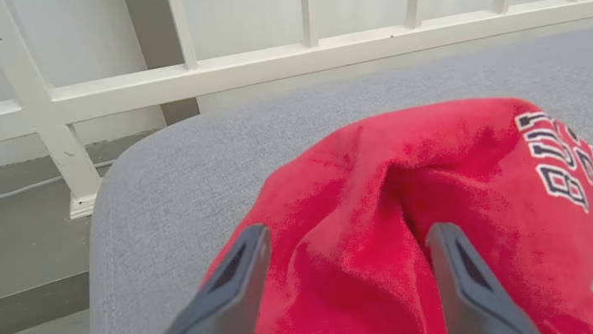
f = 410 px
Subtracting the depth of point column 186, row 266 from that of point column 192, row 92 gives 0.394 m.
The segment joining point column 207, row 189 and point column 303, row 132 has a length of 0.077 m.
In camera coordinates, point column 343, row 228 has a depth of 0.109 m.
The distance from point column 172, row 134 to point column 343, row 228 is 0.246 m.
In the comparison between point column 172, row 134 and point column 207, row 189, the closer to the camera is point column 207, row 189.
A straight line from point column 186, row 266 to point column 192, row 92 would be 0.434 m long.
